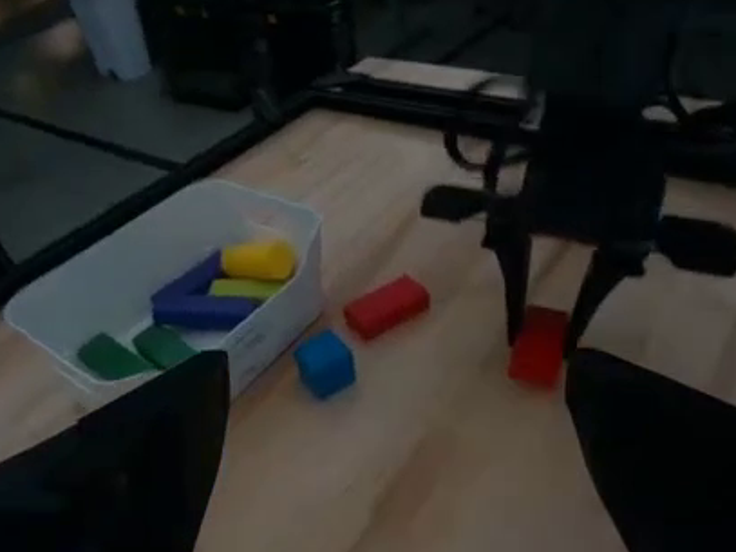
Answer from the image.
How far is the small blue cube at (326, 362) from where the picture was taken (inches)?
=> 15.2
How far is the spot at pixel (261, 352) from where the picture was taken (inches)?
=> 16.0
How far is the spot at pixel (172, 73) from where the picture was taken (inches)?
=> 122.2
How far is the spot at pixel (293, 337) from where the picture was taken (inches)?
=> 17.2
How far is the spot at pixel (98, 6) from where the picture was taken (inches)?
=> 125.2
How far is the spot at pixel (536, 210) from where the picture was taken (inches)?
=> 12.6
